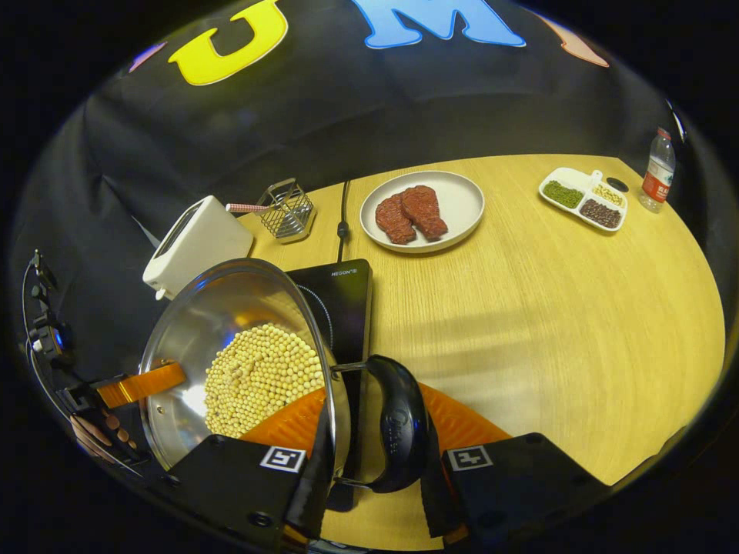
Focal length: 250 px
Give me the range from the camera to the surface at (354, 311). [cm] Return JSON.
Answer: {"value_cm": 26.3}
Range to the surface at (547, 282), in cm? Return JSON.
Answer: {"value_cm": 25.1}
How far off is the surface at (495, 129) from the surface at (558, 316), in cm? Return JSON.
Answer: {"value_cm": 46.6}
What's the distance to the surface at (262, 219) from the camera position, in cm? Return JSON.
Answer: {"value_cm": 42.5}
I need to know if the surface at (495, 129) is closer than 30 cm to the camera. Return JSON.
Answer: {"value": false}
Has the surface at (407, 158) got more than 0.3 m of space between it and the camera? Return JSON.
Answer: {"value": true}
